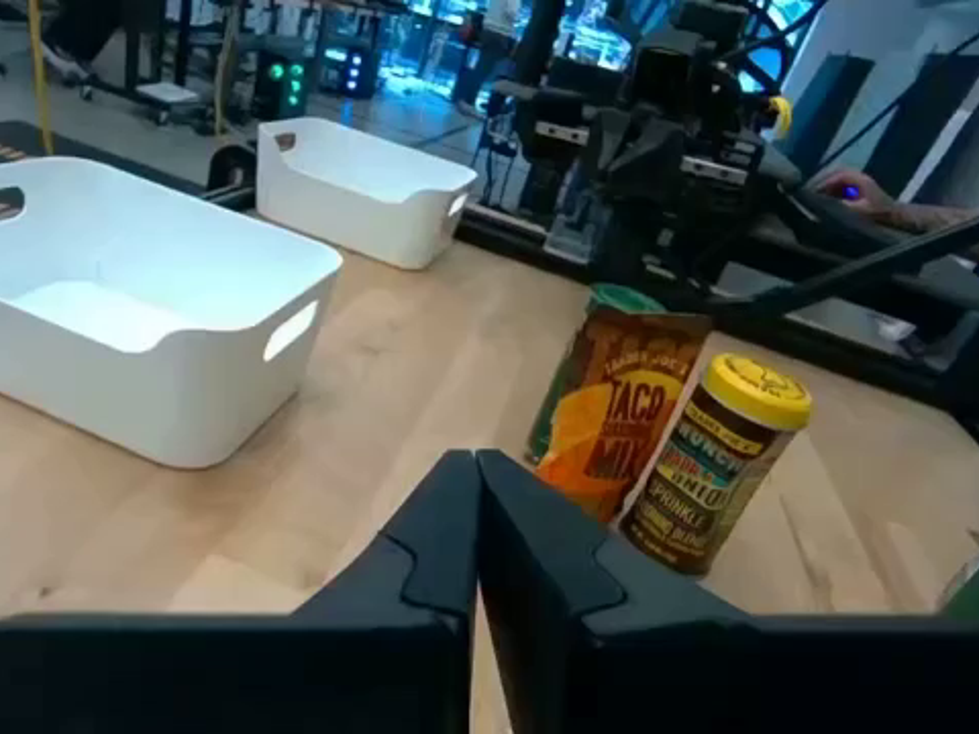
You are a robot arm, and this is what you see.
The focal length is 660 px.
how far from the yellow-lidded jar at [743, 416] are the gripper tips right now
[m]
0.227 m

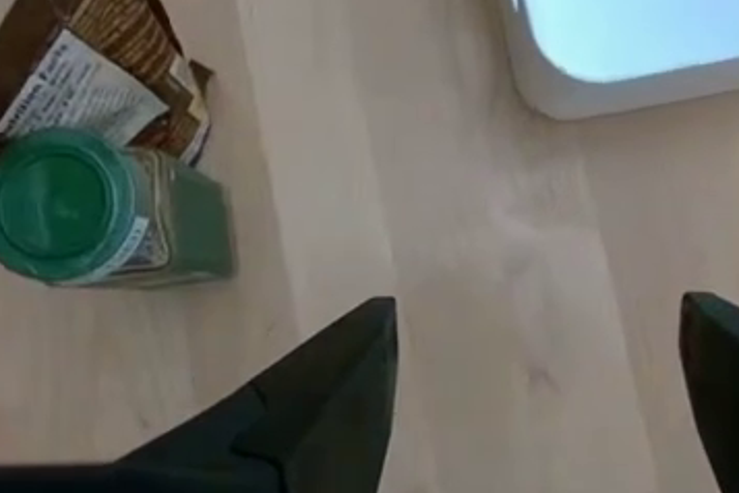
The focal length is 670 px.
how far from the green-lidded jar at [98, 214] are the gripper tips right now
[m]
0.141 m

